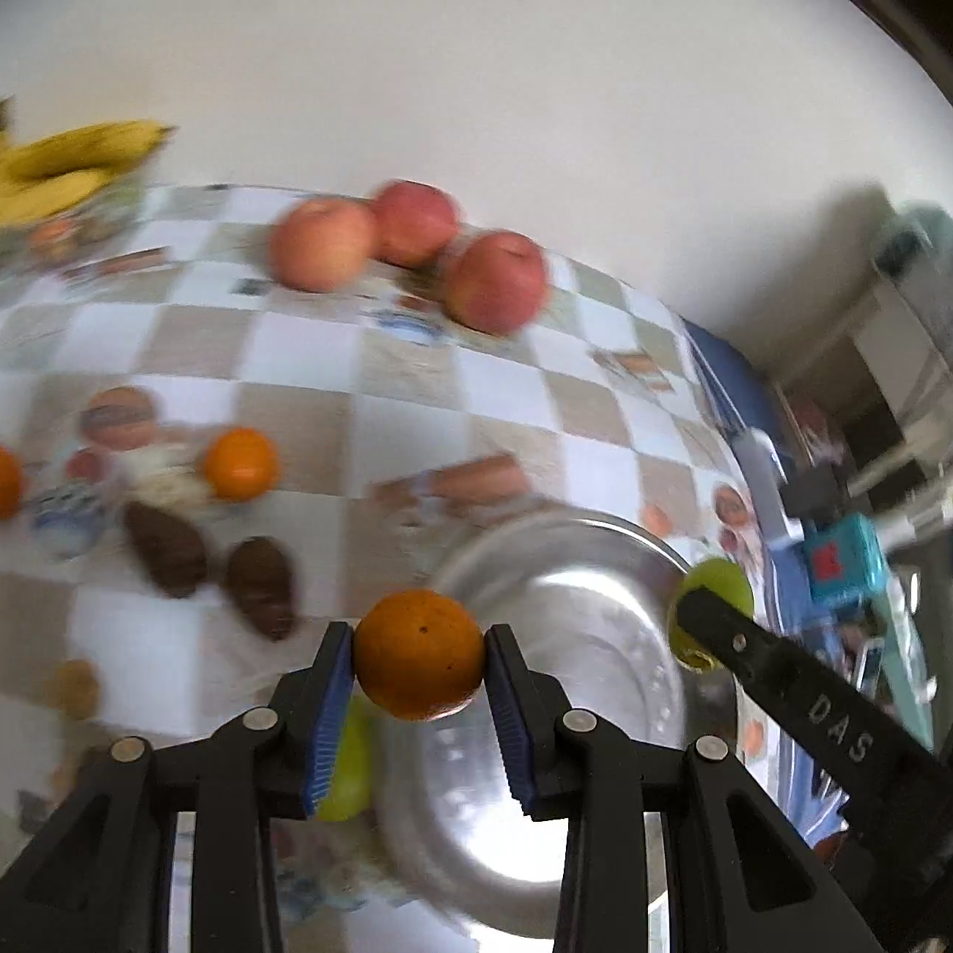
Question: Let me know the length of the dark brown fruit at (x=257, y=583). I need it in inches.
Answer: 1.5 in

